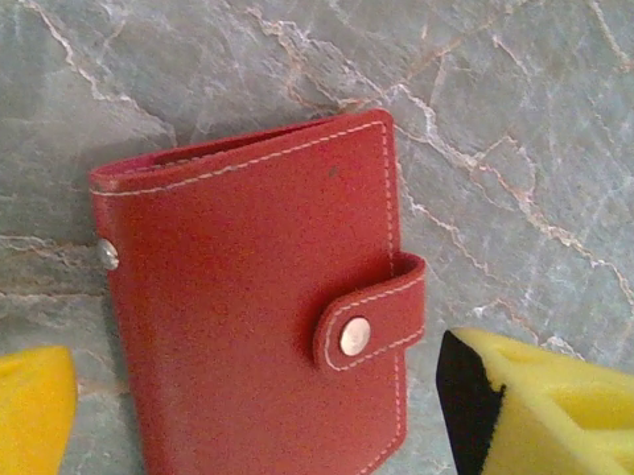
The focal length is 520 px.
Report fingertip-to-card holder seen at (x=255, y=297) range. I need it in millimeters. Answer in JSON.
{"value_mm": 21}
